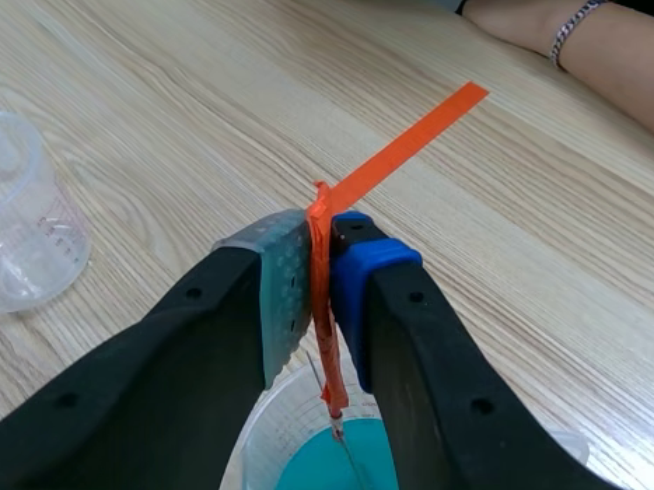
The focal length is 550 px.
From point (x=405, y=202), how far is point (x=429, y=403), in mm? 305
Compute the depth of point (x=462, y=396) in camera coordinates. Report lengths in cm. 7
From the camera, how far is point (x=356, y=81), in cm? 43
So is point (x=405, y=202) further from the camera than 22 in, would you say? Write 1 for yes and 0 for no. 0
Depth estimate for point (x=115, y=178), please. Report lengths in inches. 16
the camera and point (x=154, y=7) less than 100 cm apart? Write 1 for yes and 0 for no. 1
